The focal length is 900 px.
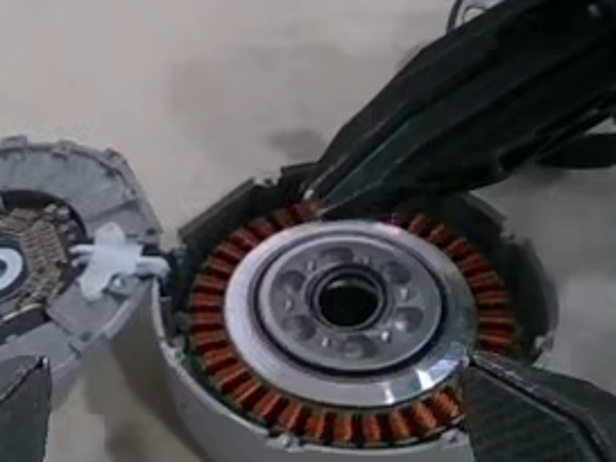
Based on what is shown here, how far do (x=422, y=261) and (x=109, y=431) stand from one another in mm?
87

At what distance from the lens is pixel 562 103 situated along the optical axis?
197 mm

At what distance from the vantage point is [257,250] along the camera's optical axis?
226mm

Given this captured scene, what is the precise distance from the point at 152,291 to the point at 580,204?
0.135 metres

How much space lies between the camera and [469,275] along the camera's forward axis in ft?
0.716

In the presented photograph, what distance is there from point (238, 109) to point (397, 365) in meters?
0.137

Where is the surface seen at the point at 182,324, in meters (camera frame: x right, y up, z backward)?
(-0.031, -0.023, -0.216)

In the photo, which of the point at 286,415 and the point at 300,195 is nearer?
the point at 286,415

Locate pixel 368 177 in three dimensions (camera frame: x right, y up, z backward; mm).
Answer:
(13, 12, -212)

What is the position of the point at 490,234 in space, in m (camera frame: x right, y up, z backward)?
(0.044, -0.001, -0.225)

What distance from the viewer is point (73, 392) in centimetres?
22.2

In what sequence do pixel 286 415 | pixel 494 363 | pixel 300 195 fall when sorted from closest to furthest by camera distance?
pixel 494 363
pixel 286 415
pixel 300 195

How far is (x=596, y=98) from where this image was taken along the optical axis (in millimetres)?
199

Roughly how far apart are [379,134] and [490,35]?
0.032m

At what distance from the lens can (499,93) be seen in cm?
19.9

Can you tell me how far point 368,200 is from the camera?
218 millimetres

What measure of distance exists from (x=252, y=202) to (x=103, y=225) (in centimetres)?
4.0

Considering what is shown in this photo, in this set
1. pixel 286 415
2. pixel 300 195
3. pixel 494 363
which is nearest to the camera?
pixel 494 363

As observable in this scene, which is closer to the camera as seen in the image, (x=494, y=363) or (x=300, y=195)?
(x=494, y=363)

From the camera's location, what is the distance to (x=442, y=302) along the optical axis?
21.3cm

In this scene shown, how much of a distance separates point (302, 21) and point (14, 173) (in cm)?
13.9

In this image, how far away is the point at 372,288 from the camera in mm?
216
